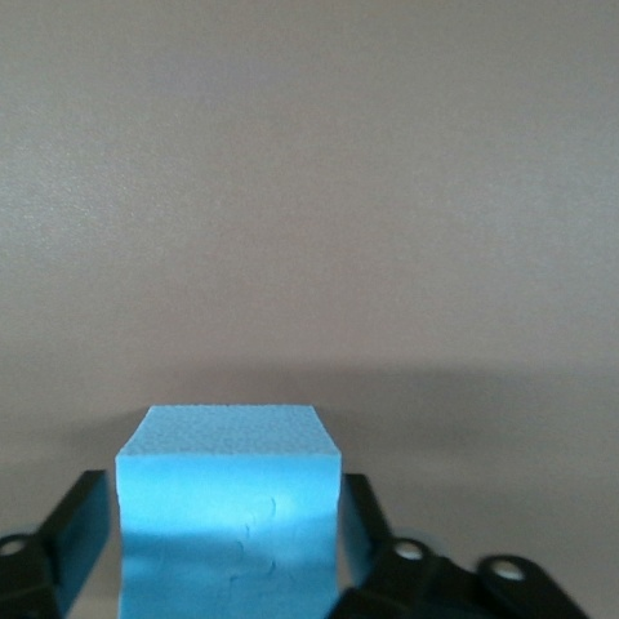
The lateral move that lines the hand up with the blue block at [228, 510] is 0.002m right.
